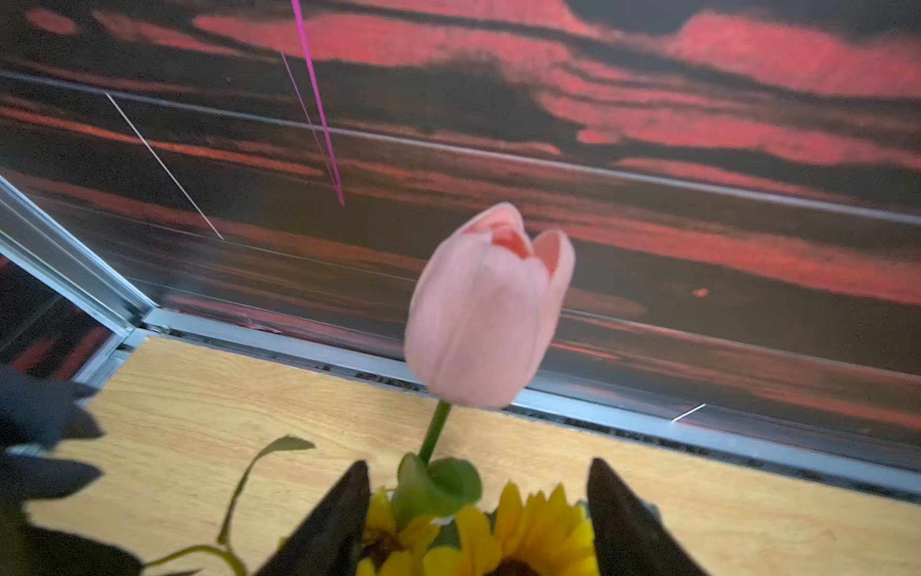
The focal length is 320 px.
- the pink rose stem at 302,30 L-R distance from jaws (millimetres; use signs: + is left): 71
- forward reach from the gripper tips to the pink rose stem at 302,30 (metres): 0.104
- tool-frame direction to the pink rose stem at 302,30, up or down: up
